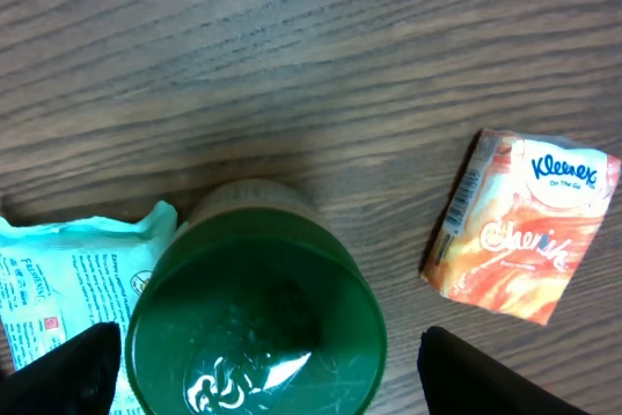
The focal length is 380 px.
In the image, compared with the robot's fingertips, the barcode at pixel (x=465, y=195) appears higher.
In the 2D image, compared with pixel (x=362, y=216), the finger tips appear lower.
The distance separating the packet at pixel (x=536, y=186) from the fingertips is 0.123 m.
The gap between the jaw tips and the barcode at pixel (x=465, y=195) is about 0.114 m.
